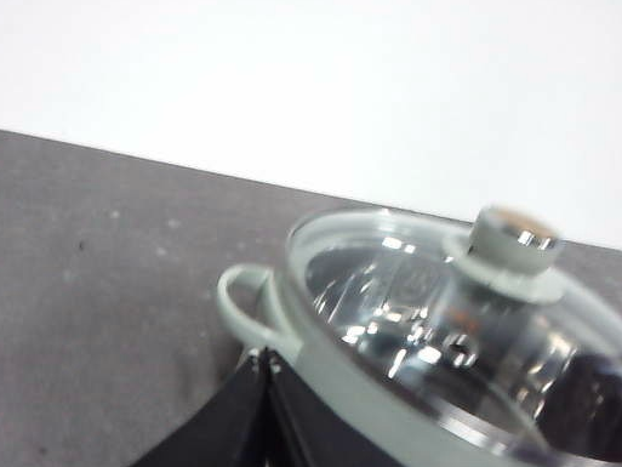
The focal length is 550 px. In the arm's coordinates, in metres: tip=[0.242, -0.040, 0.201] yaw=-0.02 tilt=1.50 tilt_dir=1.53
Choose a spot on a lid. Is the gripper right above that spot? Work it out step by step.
Lid: pixel (483, 372)
Spot straight below the gripper: below the picture
Gap right in the picture ≈ 0.189 m
Gap up in the picture ≈ 0.208 m
Picture right, in the arm's axes = (cos(yaw), sin(yaw)) = (cos(-0.02), sin(-0.02)) = (1.000, -0.020)
Picture up, in the arm's axes = (-sin(yaw), cos(yaw)) = (0.020, 1.000)
Move = gap right × picture right + gap up × picture up = 0.189 × (1.000, -0.020) + 0.208 × (0.020, 1.000) = (0.193, 0.204) m
Target = tip + move = (0.242, -0.040) + (0.193, 0.204) = (0.435, 0.164) m
Length of the move = √(0.193² + 0.204²) = 0.281 m
Lined up (within 0.02 m)? 0.281 ≥ 0.02, so no
